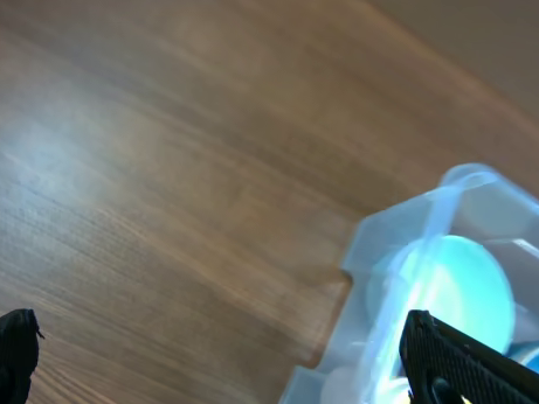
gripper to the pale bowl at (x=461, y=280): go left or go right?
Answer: Right.
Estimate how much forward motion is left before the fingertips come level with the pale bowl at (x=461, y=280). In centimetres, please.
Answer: 22.0 cm.
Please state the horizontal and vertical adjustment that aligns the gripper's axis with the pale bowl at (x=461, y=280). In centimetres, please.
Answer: Right by 23.1 cm, down by 16.3 cm.
